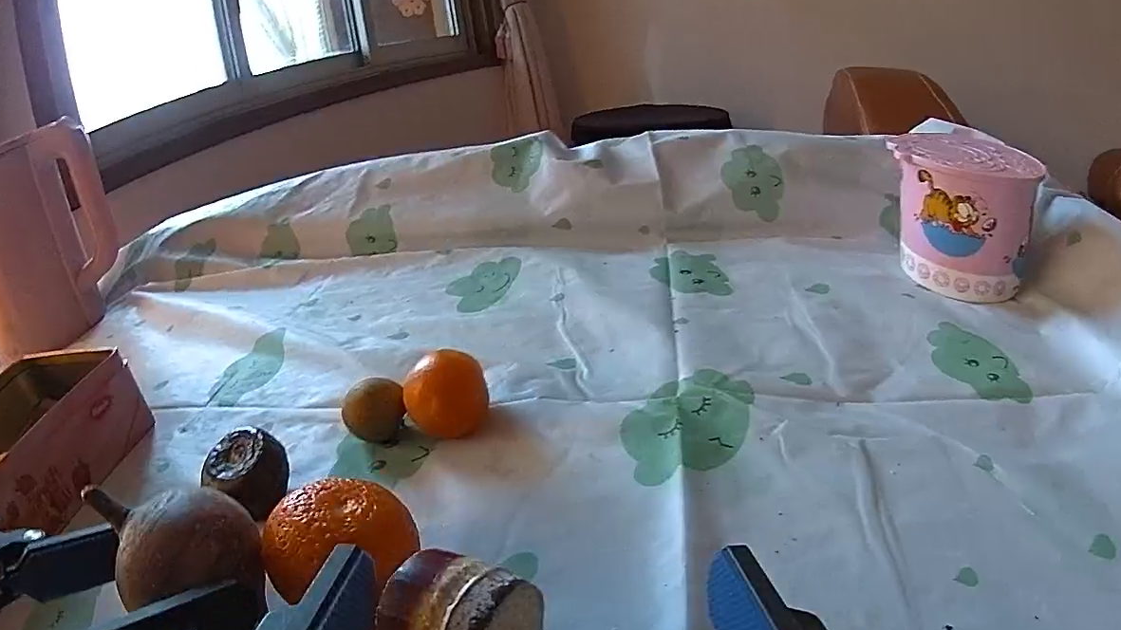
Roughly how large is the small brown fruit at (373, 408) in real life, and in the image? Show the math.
Physical size ~ 2.6 cm
Opposite edges: (373, 377), (373, 442)
Size in the image = 442 - 377 = 65 px
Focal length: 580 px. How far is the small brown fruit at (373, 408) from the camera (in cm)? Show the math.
Distance = focal length * physical size / size in the image = 580 * 2.6 / 65 = 23.2 cm
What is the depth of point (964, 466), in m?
0.171
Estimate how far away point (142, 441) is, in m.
0.261
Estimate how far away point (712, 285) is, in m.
0.312
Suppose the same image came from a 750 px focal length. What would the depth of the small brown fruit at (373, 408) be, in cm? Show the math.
Distance = focal length * physical size / size in the image = 750 * 2.6 / 65 = 30.0 cm
